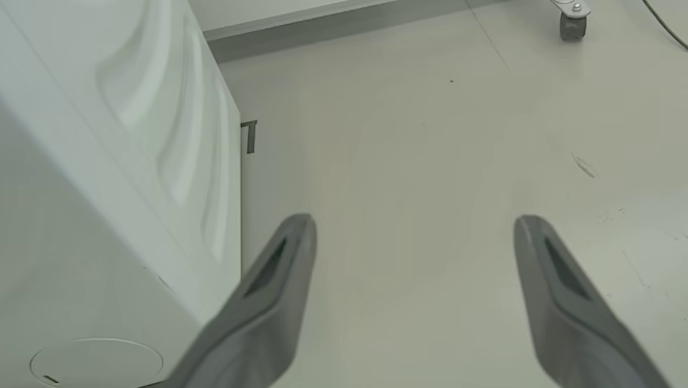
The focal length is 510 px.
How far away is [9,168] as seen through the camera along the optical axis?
0.305 m

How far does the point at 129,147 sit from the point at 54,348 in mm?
181

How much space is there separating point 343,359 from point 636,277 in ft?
1.037

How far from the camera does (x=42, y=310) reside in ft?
1.290

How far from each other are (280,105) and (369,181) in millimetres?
249

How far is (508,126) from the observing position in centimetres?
69.7

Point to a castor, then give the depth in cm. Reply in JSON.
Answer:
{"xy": [572, 26], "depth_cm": 78.1}

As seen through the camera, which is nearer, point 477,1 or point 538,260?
point 538,260

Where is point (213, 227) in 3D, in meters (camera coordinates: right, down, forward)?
(-0.137, 0.035, 0.546)

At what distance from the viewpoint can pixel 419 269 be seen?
56.0 cm

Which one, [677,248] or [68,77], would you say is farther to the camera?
[677,248]

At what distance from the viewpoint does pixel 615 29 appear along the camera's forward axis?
806 mm

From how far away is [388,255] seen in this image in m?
0.585

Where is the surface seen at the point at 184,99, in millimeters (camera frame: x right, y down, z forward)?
(-171, -101, 568)

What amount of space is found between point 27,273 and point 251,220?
0.323 m

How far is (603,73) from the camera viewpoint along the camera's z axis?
0.736 meters

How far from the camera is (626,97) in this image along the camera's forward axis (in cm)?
68.8

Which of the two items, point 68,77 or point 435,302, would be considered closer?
point 68,77
